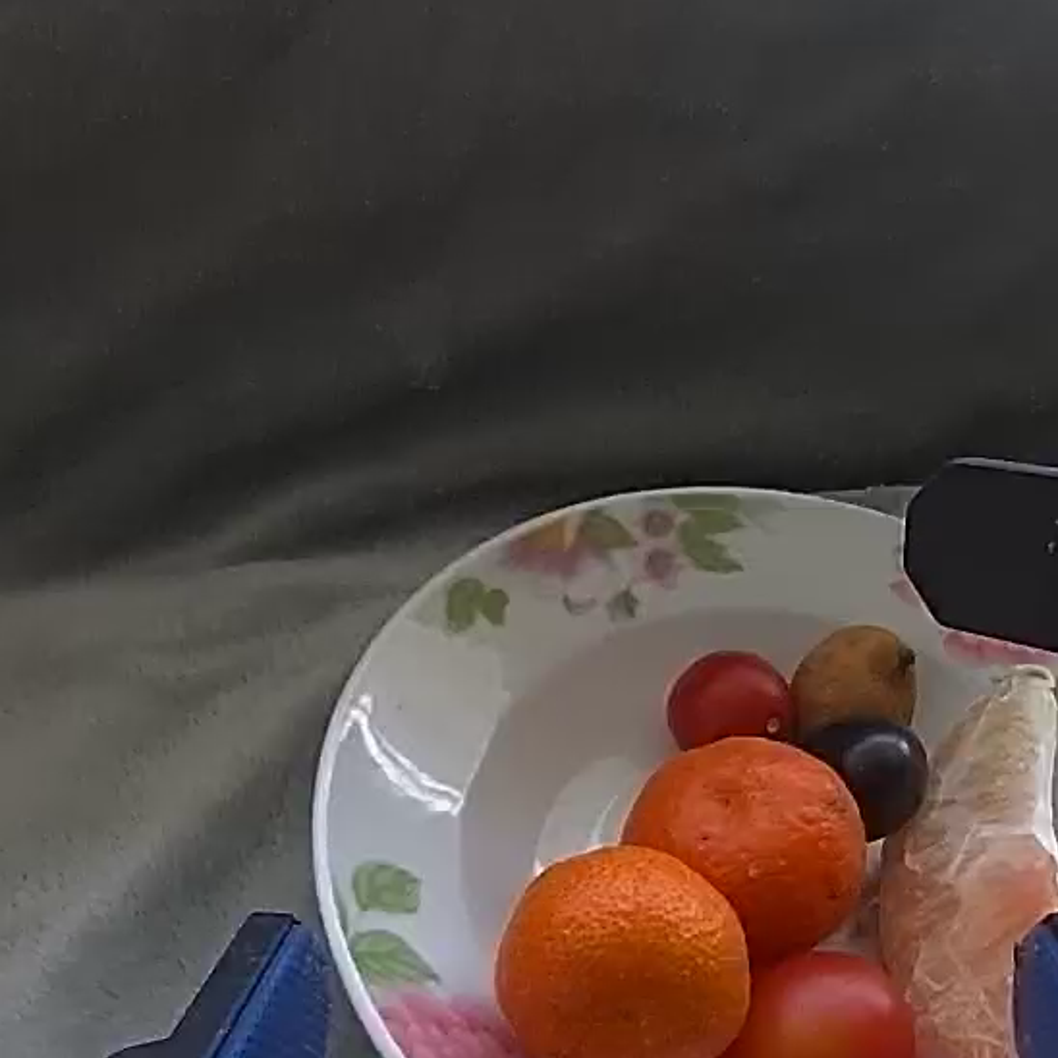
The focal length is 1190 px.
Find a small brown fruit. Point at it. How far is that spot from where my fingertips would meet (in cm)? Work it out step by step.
Where the fingertips would meet: pixel (670, 929), depth ≈ 13.1 cm
Small brown fruit: pixel (852, 670), depth ≈ 23.3 cm
Ahead = object depth - fingertip depth = 23.3 - 13.1 = 10.2 cm
Right of the fingertips ≈ 3.6 cm
Down from the fingertips ≈ -2.5 cm
Total distance = √(ahead² + right² + down²) = √(10.2² + 3.6² + (-2.5)²) = 11.1 cm
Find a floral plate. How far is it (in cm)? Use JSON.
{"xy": [423, 728], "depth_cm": 20.7}
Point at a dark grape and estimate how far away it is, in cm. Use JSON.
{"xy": [867, 777], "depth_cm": 21.2}
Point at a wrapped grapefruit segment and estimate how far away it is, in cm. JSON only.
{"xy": [966, 881], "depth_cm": 19.7}
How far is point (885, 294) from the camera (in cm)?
31.0
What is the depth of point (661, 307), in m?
0.29
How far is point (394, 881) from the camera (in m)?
0.18
